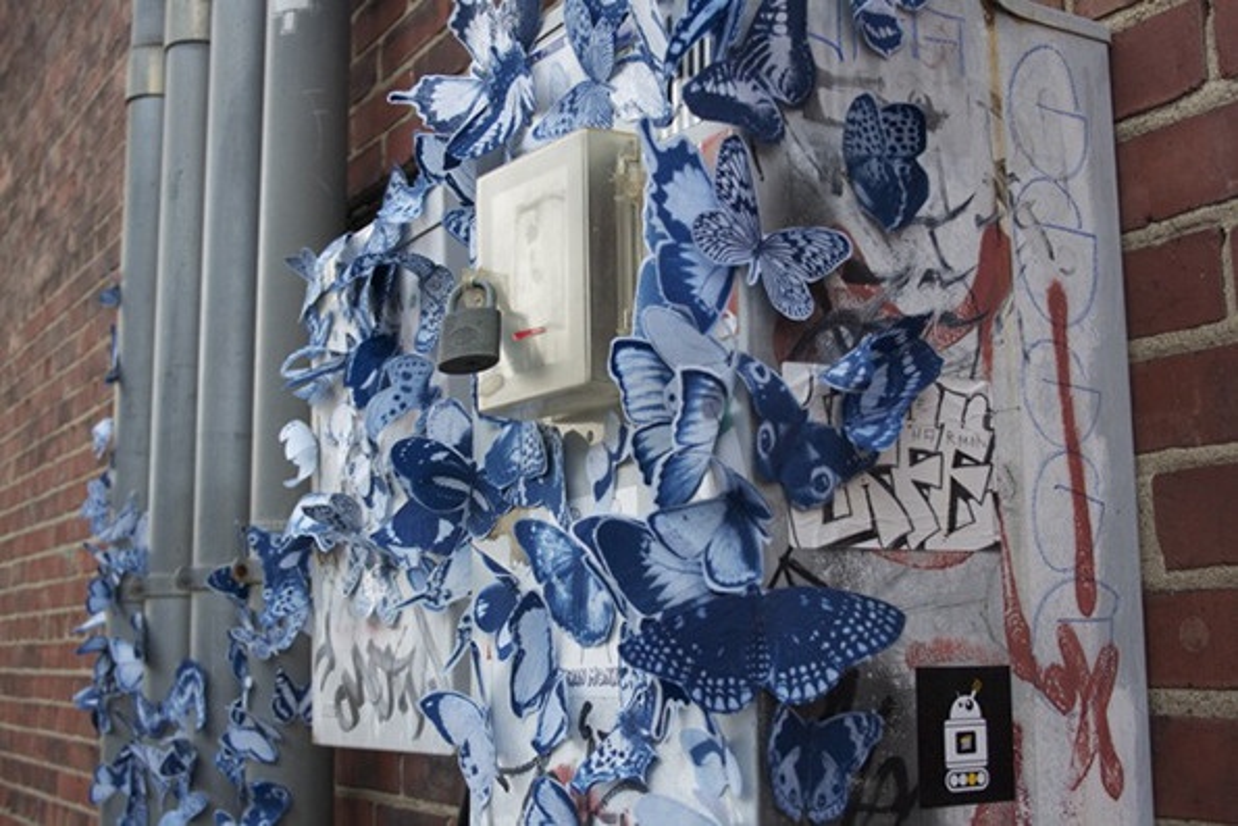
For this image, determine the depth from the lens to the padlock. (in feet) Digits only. 5.0
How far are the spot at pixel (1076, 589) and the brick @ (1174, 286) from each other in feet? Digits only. 0.7
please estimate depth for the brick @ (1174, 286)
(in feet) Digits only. 5.0
